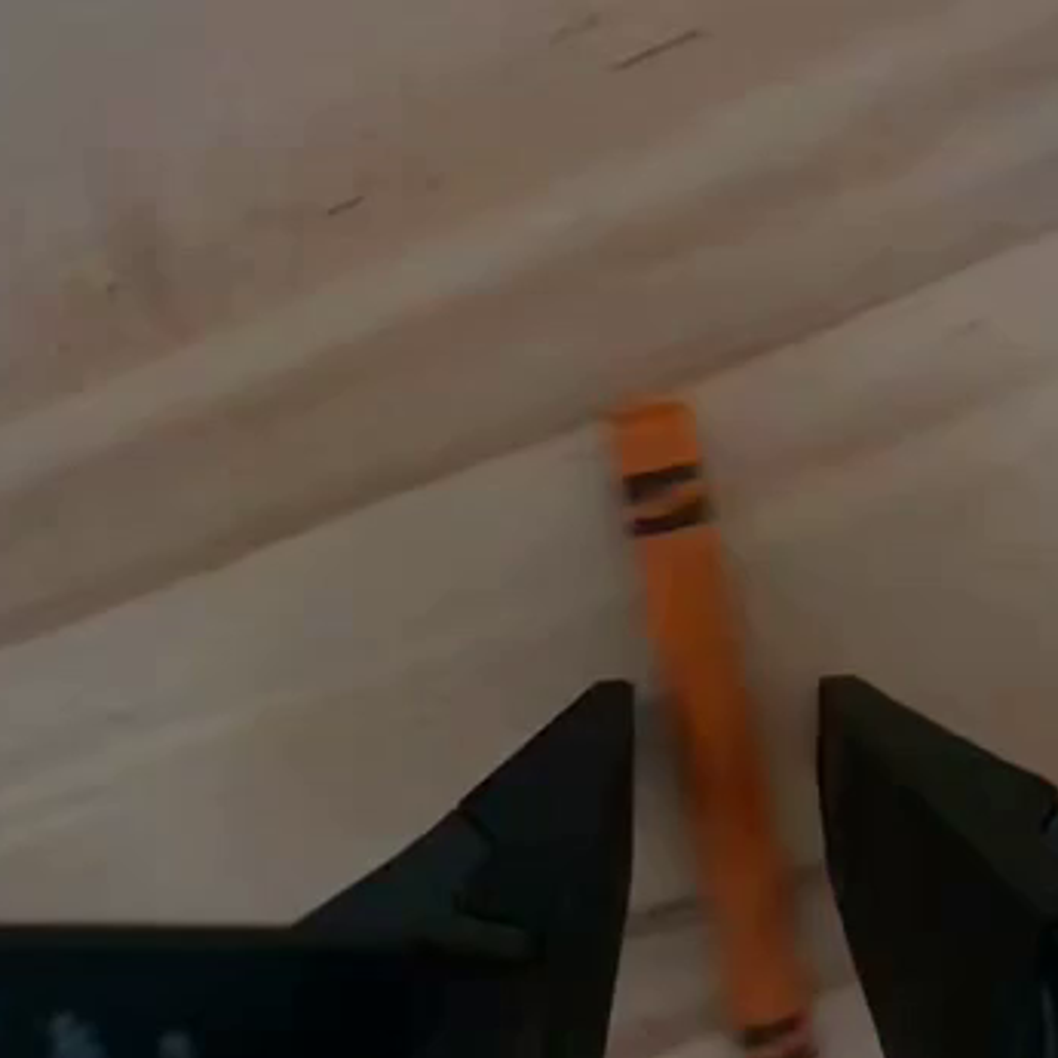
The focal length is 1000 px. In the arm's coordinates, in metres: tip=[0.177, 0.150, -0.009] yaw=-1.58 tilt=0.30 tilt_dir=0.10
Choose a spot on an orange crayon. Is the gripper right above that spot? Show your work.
Orange crayon: at (679, 550)
Going straight down, the gripper lands at: (744, 730)
Error right in the picture ≈ -0.007 m
Error up in the picture ≈ 0.021 m
Picture right, in the arm's axes = (cos(yaw), sin(yaw)) = (cos(-1.58), sin(-1.58)) = (-0.009, -1.000)
Picture up, in the arm's axes = (-sin(yaw), cos(yaw)) = (1.000, -0.009)
Move = error right · picture right + error up · picture up = -0.007 · (-0.009, -1.000) + 0.021 · (1.000, -0.009) = (0.021, 0.007) m
New position = tip + move = (0.177, 0.150) + (0.021, 0.007) = (0.198, 0.157) m
Distance to move = √(0.021² + 0.007²) = 0.022 m
Lined up (within 0.02 m)? 0.022 ≥ 0.02, so no
